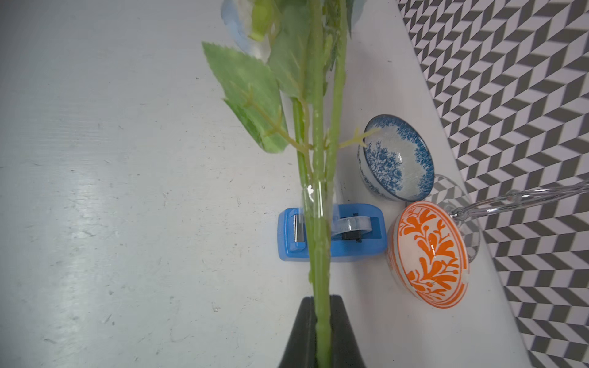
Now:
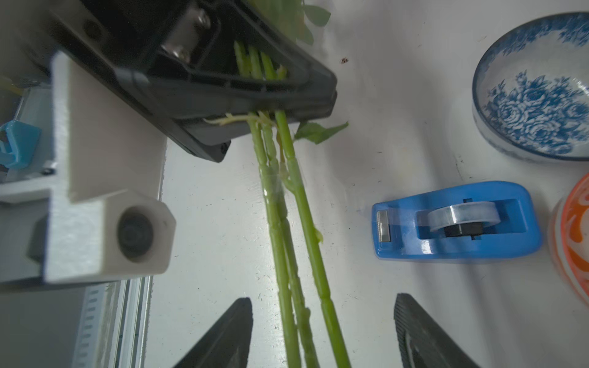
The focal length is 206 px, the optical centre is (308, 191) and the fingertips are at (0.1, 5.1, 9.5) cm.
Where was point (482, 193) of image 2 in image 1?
[362, 211]
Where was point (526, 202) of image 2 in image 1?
[382, 220]
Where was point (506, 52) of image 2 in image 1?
[377, 126]
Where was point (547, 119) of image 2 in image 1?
[386, 173]
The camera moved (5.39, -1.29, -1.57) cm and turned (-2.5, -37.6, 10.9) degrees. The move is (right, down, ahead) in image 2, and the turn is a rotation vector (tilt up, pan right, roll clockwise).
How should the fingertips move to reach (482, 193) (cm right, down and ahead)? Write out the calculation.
Match in image 1: (362, 211)
Lens distortion: small
Without the rotation = (362, 211) rotated by (2.5, 37.6, -10.9) degrees = (577, 175)
Parallax in x = 577 - 482 = 95 px
Pixels from centre = 577 - 308 = 269 px
Depth = (focal length * move right - pixels from centre * move ahead) / parallax = (206 * 5.39 - 269 * (-1.57)) / 95 = (1110.34 - (-422.33)) / 95 = 1532.67 / 95 = 16.1 cm
Right of the camera = (x - centre x) * depth / focal length = (482 - 308) * 16.1 / 206 = 13.6 cm
Down from the camera = (y - centre y) * depth / focal length = (193 - 191) * 16.1 / 206 = 0.2 cm
From the fingertips = (right, down, depth) - fingertips = (13.6, 0.2, 16.1) - (0.1, 5.1, 9.5) = (13.5, -4.9, 6.6) cm
Is that point where the fingertips would close? no
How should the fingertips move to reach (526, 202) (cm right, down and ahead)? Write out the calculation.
Match in image 1: (382, 220)
Lens distortion: small
Without the rotation = (382, 220) rotated by (2.5, 37.6, -10.9) degrees = (636, 184)
Parallax in x = 636 - 526 = 110 px
Pixels from centre = 636 - 308 = 328 px
Depth = (focal length * move right - pixels from centre * move ahead) / parallax = (206 * 5.39 - 328 * (-1.57)) / 110 = (1110.34 - (-514.96)) / 110 = 1625.3 / 110 = 14.8 cm
Right of the camera = (x - centre x) * depth / focal length = (526 - 308) * 14.8 / 206 = 15.7 cm
Down from the camera = (y - centre y) * depth / focal length = (202 - 191) * 14.8 / 206 = 0.8 cm
From the fingertips = (right, down, depth) - fingertips = (15.7, 0.8, 14.8) - (0.1, 5.1, 9.5) = (15.6, -4.3, 5.3) cm
Is that point where the fingertips would close? no
